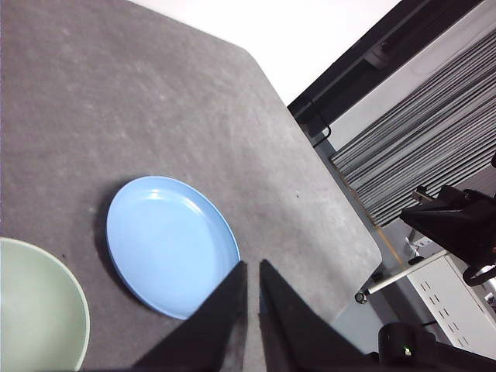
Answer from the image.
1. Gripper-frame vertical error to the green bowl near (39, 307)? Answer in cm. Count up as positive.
-13.8
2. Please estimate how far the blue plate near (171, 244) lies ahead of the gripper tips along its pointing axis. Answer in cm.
29.9
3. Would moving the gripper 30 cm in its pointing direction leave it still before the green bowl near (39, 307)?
no
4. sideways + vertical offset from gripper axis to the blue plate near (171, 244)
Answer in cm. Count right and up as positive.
[-10.9, -16.1]
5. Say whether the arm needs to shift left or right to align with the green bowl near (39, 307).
left
